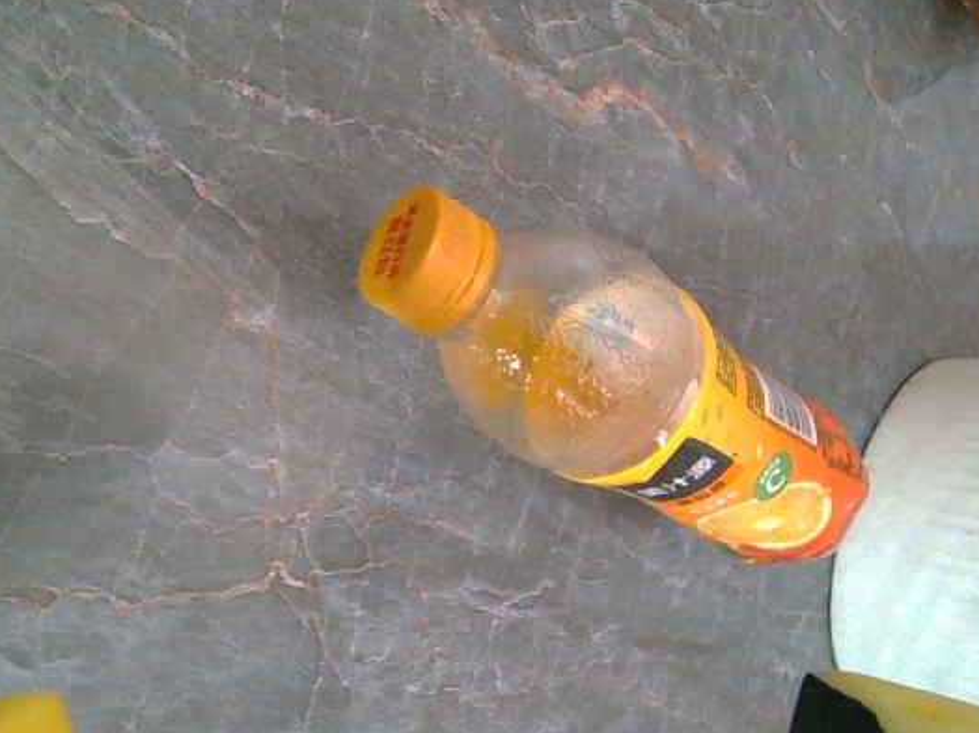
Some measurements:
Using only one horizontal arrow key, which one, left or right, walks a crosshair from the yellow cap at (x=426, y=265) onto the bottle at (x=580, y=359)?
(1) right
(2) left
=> (1)
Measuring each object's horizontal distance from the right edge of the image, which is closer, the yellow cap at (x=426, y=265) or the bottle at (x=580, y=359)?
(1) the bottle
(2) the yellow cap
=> (1)
